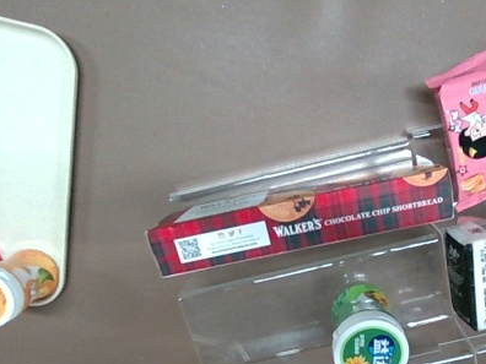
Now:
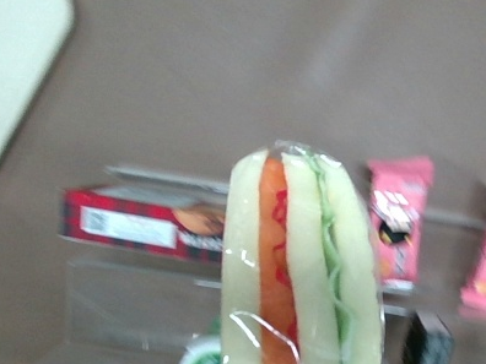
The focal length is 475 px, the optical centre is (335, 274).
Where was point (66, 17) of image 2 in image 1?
[72, 64]
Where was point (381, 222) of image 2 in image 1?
[460, 137]
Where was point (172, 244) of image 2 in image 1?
[268, 241]
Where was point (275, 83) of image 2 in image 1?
[294, 41]
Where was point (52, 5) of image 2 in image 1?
[55, 59]
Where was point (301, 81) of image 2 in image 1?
[319, 27]
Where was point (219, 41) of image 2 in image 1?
[222, 21]
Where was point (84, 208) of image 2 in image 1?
[175, 241]
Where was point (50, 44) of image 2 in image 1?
[67, 98]
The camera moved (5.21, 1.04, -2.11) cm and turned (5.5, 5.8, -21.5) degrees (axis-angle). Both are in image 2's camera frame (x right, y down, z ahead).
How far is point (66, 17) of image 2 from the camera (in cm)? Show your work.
Same point in image 1: (72, 64)
Lens distortion: small
Corrected for the turn = (72, 64) rotated by (-5.5, -5.8, 21.5) degrees = (111, 16)
Parallax in x = 111 - 66 = 45 px
Pixels from centre = 111 - 335 = -224 px
Depth = (focal length × move right - pixels from centre × move ahead) / parallax = (475 × 5.21 - (-224) × (-2.11)) / 45 = (2474.75 - 472.64) / 45 = 2002.11 / 45 = 44.5 cm
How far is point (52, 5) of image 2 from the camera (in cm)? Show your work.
Same point in image 1: (55, 59)
Lens distortion: small
Corrected for the turn = (55, 59) rotated by (-5.5, -5.8, 21.5) degrees = (97, 5)
Parallax in x = 97 - 52 = 45 px
Pixels from centre = 97 - 335 = -238 px
Depth = (focal length × move right - pixels from centre × move ahead) / parallax = (475 × 5.21 - (-238) × (-2.11)) / 45 = (2474.75 - 502.18) / 45 = 1972.57 / 45 = 43.8 cm
